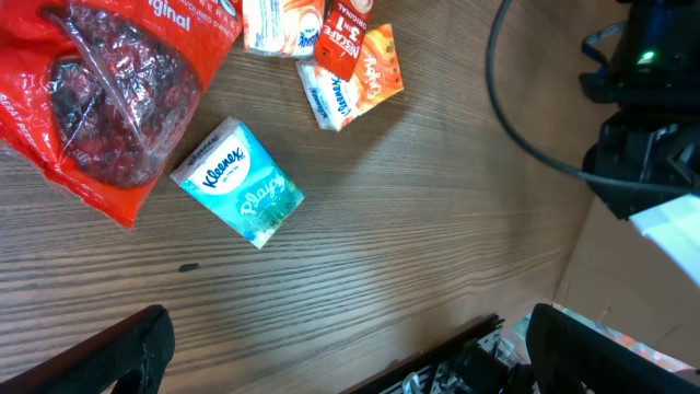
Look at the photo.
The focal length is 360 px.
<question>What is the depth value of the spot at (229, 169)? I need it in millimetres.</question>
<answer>Around 208 millimetres.</answer>
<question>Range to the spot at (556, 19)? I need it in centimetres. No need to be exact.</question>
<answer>The camera is 46 centimetres from the spot at (556, 19).</answer>
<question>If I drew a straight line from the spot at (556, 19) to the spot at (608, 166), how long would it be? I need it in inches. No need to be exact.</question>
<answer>~12 inches</answer>
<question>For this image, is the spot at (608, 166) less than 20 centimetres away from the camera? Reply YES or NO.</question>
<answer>NO.</answer>
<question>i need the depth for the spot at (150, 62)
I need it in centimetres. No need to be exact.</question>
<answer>It's 15 centimetres away.</answer>
